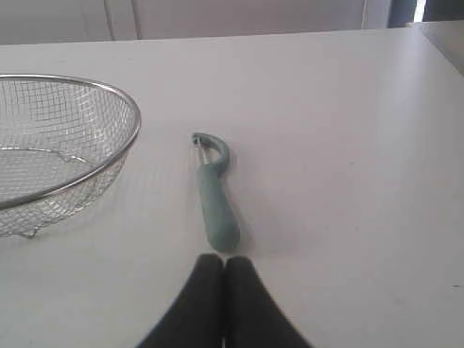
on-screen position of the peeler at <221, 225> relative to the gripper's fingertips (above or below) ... Above.
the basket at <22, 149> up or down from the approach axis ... Down.
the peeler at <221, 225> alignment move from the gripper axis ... Left 0.1 cm, then down 8.6 cm.
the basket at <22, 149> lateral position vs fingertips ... Left 20.4 cm.
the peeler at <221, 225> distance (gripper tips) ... 22.1 cm.
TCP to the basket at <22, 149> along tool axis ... 35.7 cm.
